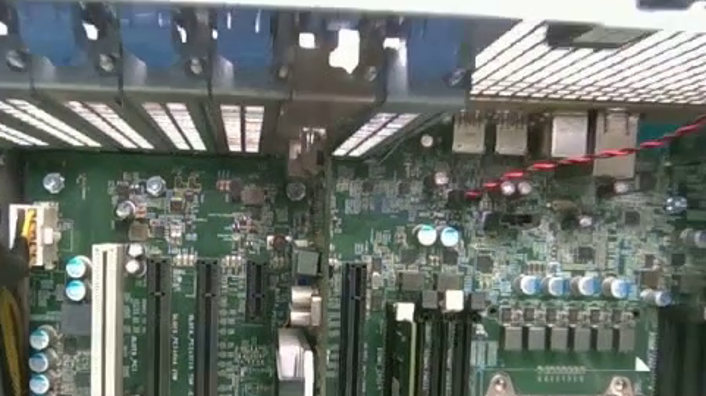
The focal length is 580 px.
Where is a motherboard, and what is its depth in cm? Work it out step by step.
Location: (474, 297)
Edges: (32, 372), (658, 341)
Apparent size = √((658 - 32)² + (372 - 341)²) = 627 px
True size ≈ 27.2 cm
Distance from the camera = focal length × true size / apparent size = 580 × 27.2 / 627 = 25.2 cm
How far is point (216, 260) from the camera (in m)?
0.242
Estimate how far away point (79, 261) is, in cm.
23.3
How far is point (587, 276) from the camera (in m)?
0.251
